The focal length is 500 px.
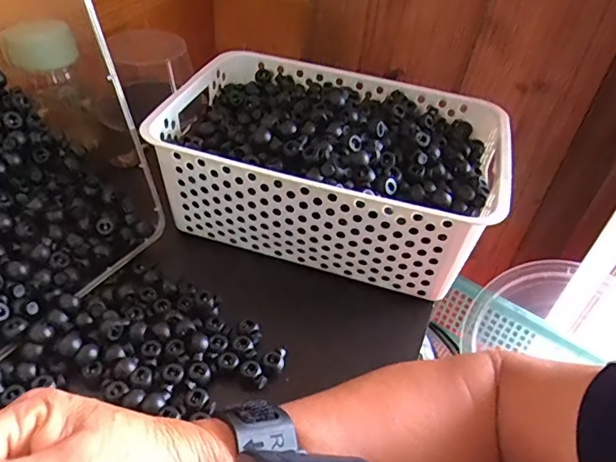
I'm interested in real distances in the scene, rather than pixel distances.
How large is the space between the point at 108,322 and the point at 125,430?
0.17 m

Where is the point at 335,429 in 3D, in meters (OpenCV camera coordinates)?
(0.015, 0.110, 0.278)

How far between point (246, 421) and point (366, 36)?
0.54 m

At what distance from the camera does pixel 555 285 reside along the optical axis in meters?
0.69

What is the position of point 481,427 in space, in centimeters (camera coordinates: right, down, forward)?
(10.3, 11.7, 29.8)

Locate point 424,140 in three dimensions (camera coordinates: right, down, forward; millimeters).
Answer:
(106, -83, 457)

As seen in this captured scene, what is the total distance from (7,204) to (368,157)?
30.5 centimetres

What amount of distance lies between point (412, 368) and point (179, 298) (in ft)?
0.67

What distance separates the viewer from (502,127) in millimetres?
488

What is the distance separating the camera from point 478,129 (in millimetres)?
528

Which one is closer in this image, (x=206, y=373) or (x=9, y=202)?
(x=206, y=373)

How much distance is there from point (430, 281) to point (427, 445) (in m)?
0.17

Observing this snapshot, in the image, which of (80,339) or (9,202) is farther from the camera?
(9,202)

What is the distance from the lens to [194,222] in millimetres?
476

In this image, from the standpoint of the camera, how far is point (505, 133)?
470 millimetres

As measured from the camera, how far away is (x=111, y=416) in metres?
0.23

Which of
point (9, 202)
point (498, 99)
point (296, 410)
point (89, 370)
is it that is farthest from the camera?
point (498, 99)

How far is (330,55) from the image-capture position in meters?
0.67

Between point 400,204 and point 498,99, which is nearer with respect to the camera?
point 400,204

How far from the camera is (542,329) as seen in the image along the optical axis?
0.69 m

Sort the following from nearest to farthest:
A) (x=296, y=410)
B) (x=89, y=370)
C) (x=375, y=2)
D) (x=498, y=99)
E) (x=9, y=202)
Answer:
(x=296, y=410), (x=89, y=370), (x=9, y=202), (x=375, y=2), (x=498, y=99)

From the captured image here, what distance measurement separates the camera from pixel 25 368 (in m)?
0.36

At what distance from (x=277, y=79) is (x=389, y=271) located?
25.9cm
